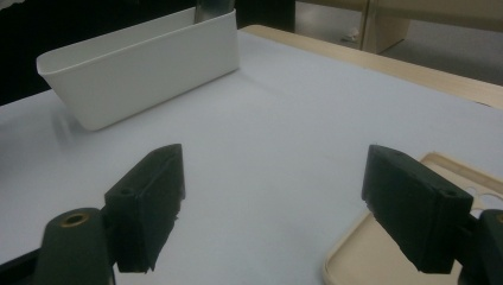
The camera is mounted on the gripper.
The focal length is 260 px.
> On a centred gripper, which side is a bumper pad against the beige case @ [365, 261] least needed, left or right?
left
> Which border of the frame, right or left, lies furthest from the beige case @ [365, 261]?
left
